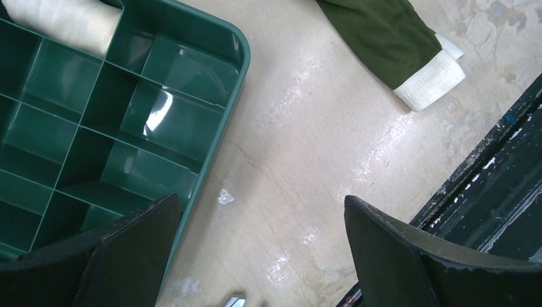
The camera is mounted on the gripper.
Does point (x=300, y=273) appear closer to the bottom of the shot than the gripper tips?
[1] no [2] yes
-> 2
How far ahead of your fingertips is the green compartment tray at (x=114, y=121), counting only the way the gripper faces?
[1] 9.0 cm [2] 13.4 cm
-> 2
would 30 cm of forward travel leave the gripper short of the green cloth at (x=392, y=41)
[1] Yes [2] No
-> 2
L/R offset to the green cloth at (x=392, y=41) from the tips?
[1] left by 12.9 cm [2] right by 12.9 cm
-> 2
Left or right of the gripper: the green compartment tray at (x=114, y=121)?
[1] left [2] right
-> 1
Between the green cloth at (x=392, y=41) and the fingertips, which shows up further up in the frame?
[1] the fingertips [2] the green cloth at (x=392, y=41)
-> 2
